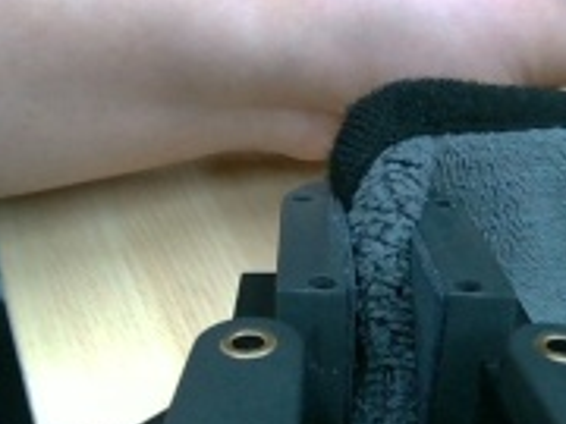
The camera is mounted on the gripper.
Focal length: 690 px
Would you say the point at column 479, row 73 sits under 70 mm away from the camera?
(A) No
(B) Yes
(A) No
Along the viewing direction, how far away is the point at column 259, row 73?
(A) 181 mm
(B) 276 mm
(A) 181 mm
Give me the range from the camera to the point at column 457, row 221.
(A) 56 mm
(B) 33 mm
(C) 163 mm
(D) 96 mm
(D) 96 mm
Give me the range from the camera to the point at column 259, row 70.
(A) 283 mm
(B) 115 mm
(C) 180 mm
(D) 445 mm
(C) 180 mm
